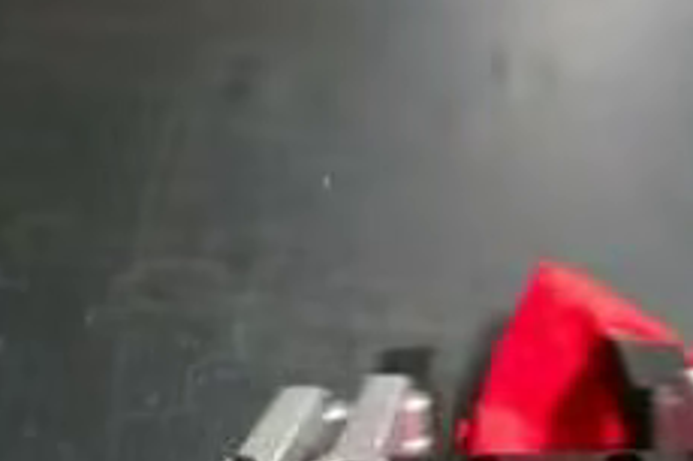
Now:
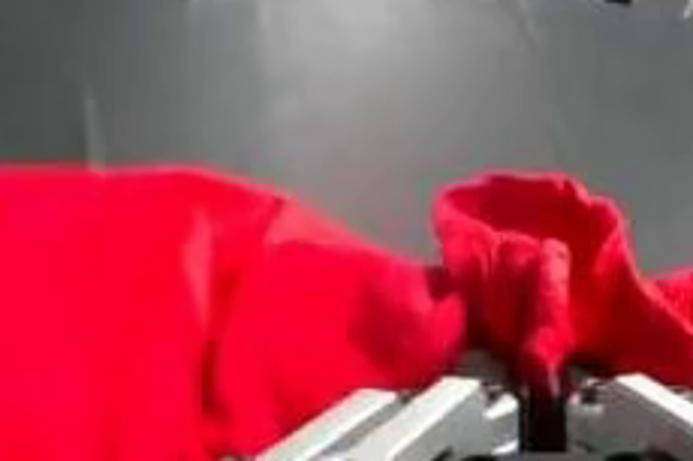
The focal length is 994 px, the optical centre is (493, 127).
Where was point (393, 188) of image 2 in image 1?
out of view
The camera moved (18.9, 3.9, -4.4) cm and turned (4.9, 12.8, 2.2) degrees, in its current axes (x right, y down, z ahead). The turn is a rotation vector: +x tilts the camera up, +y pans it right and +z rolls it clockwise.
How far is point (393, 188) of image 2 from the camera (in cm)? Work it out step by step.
In image 1: out of view, so can't triangulate
Estimated depth ≈ 41.7 cm
